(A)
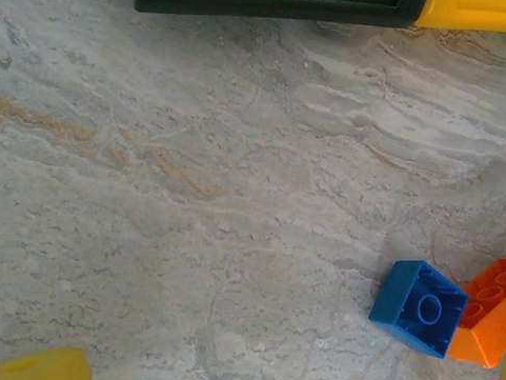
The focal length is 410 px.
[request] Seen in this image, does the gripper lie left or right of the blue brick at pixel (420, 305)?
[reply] left
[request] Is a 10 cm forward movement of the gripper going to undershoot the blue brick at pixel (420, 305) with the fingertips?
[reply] No.
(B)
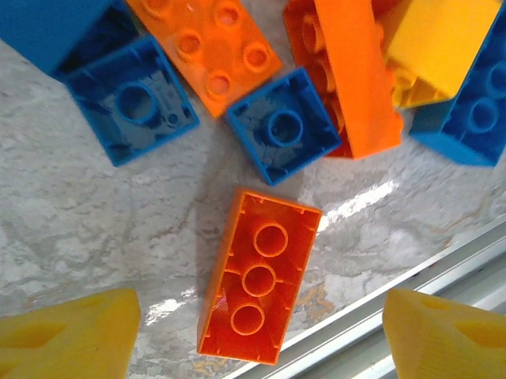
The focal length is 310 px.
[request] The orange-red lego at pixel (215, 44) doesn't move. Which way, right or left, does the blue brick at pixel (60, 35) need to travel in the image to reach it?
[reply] right
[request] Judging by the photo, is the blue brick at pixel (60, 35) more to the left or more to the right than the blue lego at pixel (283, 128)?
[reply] left
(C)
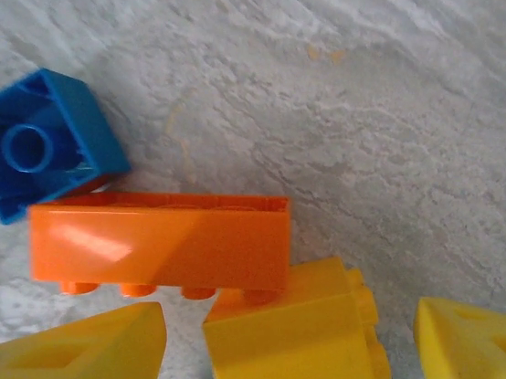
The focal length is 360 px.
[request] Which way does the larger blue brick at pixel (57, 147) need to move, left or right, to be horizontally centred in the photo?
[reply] right
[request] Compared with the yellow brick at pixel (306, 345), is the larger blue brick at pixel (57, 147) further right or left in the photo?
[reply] left
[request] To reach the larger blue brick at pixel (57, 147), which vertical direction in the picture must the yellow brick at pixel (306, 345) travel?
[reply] up
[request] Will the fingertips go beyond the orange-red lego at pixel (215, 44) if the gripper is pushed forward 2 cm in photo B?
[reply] No.
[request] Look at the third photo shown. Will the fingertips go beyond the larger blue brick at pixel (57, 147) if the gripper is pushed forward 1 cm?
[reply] No.
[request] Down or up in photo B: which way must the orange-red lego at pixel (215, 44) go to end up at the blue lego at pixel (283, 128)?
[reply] down
